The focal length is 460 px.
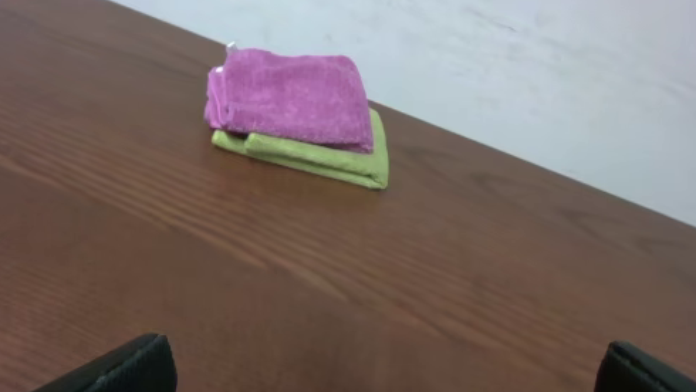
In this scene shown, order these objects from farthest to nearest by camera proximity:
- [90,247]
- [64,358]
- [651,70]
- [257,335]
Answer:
[651,70] → [90,247] → [257,335] → [64,358]

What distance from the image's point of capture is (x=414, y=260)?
38.1 centimetres

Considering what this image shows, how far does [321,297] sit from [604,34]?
0.48 metres

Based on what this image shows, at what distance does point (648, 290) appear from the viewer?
43.7 cm

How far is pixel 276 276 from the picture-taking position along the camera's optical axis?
33.1 cm

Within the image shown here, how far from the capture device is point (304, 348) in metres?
0.29

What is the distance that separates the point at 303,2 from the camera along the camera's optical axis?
620 mm

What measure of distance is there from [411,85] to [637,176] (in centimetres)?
33.7

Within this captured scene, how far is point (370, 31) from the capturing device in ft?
2.02

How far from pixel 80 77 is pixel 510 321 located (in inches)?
18.30

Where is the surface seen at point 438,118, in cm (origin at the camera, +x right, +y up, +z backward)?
(12.8, 10.9, -64.3)

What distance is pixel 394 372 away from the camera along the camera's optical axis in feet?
0.95

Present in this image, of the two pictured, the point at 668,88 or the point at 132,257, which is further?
the point at 668,88

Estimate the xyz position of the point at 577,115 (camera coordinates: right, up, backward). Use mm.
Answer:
(307, 107, -593)

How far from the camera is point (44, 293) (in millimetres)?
277

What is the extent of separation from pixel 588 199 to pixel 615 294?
181 mm

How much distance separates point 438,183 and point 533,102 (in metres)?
0.22

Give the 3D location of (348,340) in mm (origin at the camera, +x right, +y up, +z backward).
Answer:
(1, -94, -302)

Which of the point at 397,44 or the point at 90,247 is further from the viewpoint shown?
the point at 397,44

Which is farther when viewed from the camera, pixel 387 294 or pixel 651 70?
pixel 651 70

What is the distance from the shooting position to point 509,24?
567mm

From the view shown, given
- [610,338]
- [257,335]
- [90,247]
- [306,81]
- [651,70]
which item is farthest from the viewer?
[651,70]

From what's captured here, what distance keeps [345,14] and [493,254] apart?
1.244 ft
